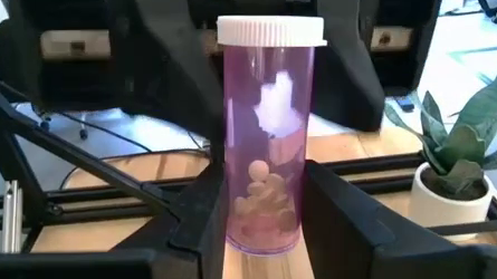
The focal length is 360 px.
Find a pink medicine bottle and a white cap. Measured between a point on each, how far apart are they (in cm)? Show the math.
Pink medicine bottle: pixel (269, 42), depth: about 8.1 cm
White cap: pixel (244, 30), depth: about 8.2 cm
Gap in the image plane: about 0.6 cm
Depth gap = 8.2 - 8.1 = 0.1 cm
Distance = sqrt(gap in the image plane^2 + depth gap^2) = sqrt(0.6^2 + 0.1^2) = 0.6 cm
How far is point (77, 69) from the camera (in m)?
0.164
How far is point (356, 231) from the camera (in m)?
0.066
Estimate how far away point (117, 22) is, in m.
0.135
